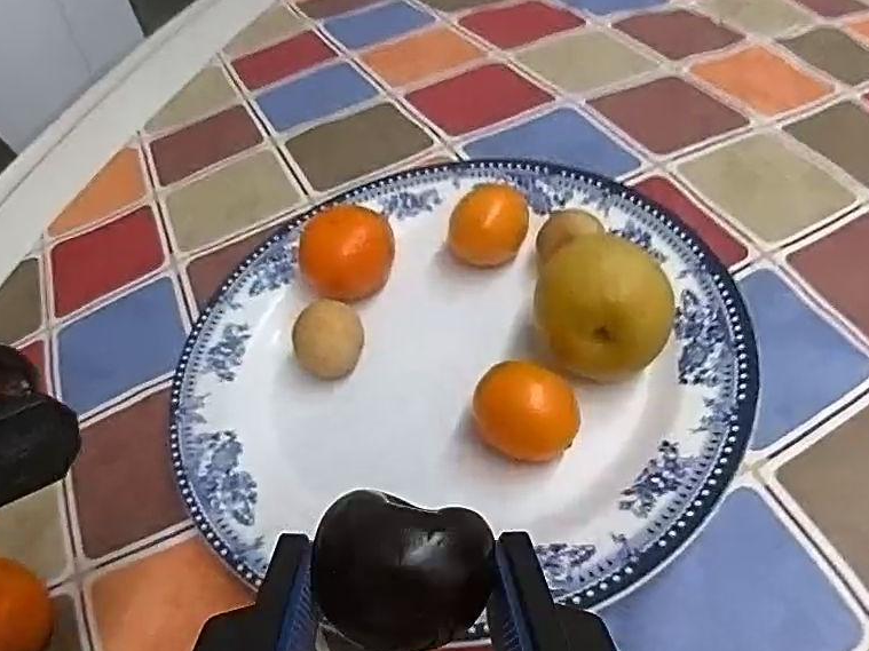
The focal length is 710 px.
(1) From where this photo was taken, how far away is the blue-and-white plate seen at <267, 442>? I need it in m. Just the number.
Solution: 0.253
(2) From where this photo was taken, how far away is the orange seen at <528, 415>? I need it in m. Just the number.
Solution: 0.214
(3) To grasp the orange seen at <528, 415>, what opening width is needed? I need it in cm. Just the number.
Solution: 3.5
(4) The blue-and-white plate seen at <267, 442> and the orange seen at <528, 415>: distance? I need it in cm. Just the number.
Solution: 9.7
